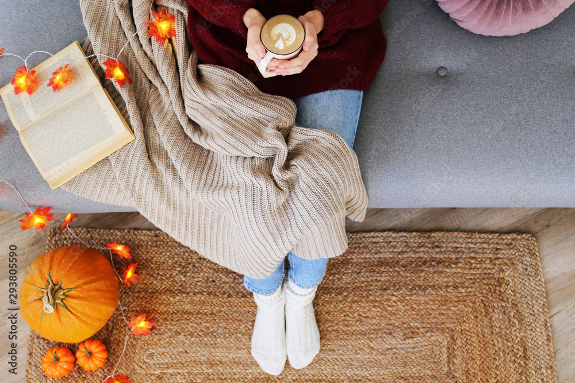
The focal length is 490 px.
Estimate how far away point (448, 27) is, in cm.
119.7
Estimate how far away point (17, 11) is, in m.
1.206
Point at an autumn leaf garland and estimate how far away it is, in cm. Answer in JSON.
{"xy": [110, 64], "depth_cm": 104.7}
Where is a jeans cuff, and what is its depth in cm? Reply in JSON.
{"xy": [265, 291], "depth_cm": 123.6}
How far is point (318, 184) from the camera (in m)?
0.985
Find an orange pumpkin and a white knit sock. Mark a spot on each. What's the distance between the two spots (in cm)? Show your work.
Orange pumpkin: at (69, 293), depth: about 121.2 cm
White knit sock: at (269, 332), depth: about 130.0 cm
Offset across the image: about 50.9 cm
Depth offset = 130.0 - 121.2 = 8.8 cm
Straight-line distance = sqrt(offset across the image^2 + depth offset^2) = sqrt(50.9^2 + 8.8^2) = 51.7 cm
